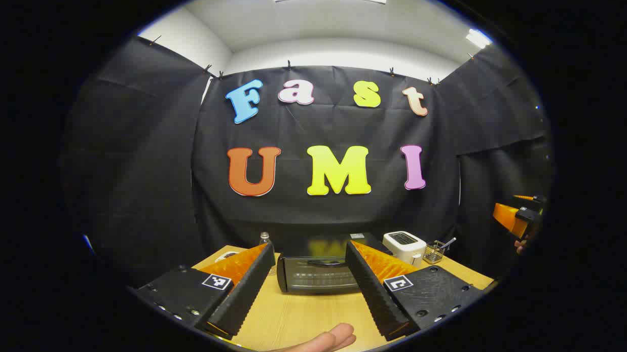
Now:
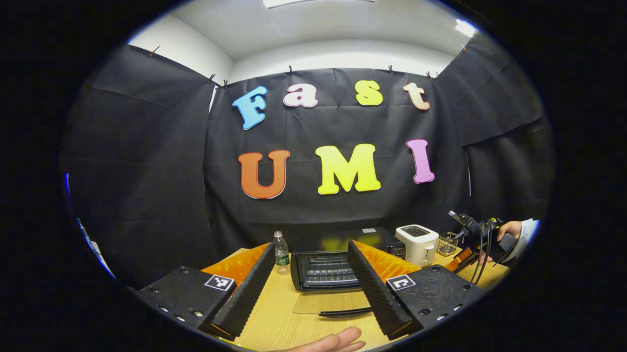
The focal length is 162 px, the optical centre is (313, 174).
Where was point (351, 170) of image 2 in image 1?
[342, 172]
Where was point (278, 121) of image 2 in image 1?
[271, 116]
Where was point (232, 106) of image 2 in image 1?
[225, 98]
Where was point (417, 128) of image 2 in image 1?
[412, 134]
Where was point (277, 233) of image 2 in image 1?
[264, 234]
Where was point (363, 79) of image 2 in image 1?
[362, 80]
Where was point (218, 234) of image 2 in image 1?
[204, 230]
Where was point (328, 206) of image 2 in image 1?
[316, 207]
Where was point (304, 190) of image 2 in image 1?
[293, 189]
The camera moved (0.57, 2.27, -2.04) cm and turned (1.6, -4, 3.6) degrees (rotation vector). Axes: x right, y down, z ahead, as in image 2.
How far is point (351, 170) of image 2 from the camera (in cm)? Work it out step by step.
Match in image 1: (342, 172)
Lens distortion: small
With the camera's turn undone = (342, 172) rotated by (-1.6, 4, -3.6) degrees = (354, 174)
Shift in y = 174 − 170 = 4 px, too small to triangulate
Estimated depth ≈ 83.3 cm
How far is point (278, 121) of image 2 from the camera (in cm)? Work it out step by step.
Match in image 1: (271, 116)
Lens distortion: too large to triangulate
Estimated depth ≈ 91.3 cm
